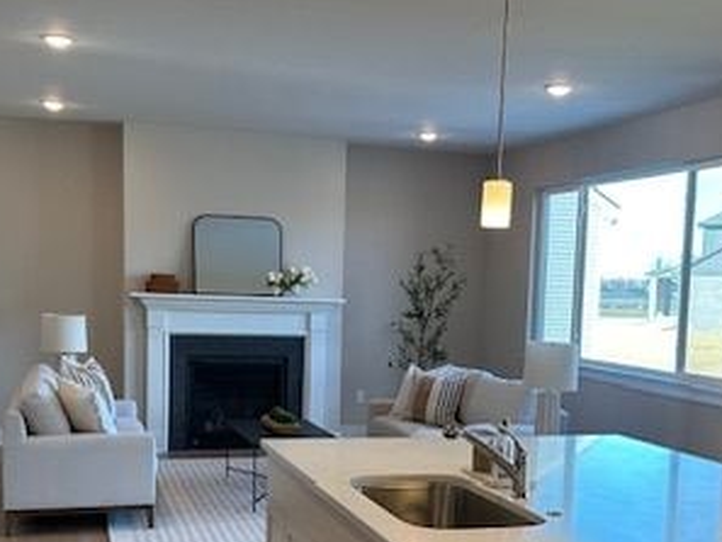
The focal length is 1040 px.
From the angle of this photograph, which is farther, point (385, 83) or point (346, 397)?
point (346, 397)

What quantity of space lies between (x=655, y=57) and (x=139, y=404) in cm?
484

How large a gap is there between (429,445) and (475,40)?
2320 millimetres

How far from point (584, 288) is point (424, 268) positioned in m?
1.73

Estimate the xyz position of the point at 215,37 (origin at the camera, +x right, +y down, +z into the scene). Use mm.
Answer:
(-709, -1124, 5272)

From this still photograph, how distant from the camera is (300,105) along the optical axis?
7.26 meters

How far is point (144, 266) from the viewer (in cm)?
839

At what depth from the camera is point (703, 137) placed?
21.5 ft

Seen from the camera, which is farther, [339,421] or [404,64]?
[339,421]

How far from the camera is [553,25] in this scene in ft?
15.9

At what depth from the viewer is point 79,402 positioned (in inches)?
228

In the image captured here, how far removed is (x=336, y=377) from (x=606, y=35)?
4503mm

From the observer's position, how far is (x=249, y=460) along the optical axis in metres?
8.14

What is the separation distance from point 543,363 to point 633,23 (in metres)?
2.82

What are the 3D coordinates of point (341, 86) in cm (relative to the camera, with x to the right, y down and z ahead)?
(-11, -110, 648)

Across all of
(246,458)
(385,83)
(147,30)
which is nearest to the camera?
(147,30)

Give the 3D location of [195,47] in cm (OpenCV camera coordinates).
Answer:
(-84, -112, 550)

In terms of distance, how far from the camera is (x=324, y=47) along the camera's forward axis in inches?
213

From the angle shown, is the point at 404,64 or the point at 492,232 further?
the point at 492,232

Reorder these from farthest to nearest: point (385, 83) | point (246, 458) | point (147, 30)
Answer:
point (246, 458) > point (385, 83) > point (147, 30)

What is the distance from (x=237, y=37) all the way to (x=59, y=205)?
3.78 metres

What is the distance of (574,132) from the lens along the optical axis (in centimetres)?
808

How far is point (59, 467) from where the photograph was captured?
18.2 ft
